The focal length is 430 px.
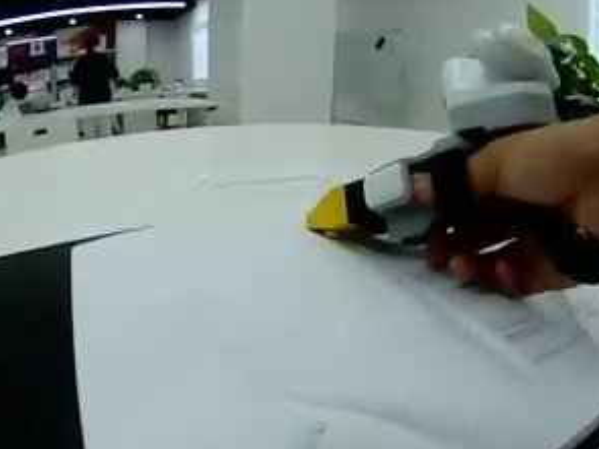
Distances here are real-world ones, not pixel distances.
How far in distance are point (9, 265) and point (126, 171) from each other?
12.14 inches

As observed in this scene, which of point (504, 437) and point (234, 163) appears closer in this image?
point (504, 437)

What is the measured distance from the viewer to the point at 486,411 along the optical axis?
0.486ft

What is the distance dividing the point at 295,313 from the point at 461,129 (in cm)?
13.8

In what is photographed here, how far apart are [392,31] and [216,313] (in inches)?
136.44

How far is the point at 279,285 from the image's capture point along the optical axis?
9.55 inches

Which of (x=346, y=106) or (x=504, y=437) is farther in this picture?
(x=346, y=106)

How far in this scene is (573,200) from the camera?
172 mm

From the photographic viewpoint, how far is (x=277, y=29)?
272.4 centimetres

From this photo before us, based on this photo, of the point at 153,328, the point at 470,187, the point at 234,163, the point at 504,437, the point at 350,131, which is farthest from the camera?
the point at 350,131

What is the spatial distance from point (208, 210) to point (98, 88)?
4326mm

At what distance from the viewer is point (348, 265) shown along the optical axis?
270mm

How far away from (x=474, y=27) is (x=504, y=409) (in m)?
3.18

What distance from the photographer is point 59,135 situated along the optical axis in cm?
195.9

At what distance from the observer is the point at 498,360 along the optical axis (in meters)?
0.18

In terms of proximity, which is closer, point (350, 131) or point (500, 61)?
point (500, 61)

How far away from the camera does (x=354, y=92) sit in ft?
11.97

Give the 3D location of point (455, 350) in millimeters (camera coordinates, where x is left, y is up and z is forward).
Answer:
(-75, -56, 187)

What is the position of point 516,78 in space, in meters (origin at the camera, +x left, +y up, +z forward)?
(-0.120, 0.087, 0.208)

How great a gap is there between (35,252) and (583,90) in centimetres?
93.4

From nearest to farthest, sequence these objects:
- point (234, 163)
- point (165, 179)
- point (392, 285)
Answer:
point (392, 285)
point (165, 179)
point (234, 163)

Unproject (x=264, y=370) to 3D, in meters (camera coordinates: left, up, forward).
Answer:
(0.014, -0.061, 0.171)

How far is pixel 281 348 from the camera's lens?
18.6cm
